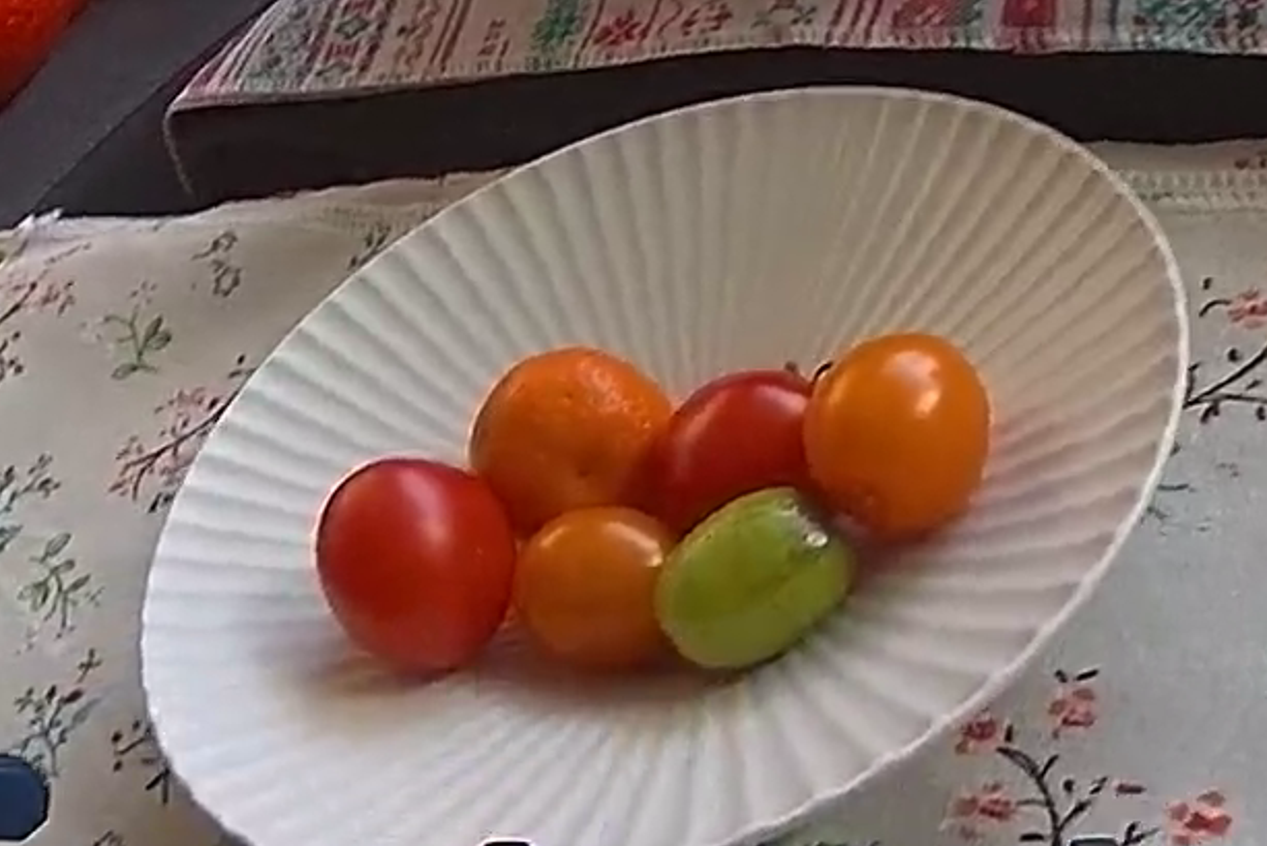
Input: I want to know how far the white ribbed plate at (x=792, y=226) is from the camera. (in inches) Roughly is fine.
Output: 14
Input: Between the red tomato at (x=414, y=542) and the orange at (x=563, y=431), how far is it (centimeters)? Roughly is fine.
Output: 4
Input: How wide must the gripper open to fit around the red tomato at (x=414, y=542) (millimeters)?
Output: 38
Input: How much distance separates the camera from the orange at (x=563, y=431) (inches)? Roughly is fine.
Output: 12
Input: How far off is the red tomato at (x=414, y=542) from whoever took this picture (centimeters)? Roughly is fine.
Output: 28
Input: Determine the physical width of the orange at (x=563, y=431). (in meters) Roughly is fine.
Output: 0.03
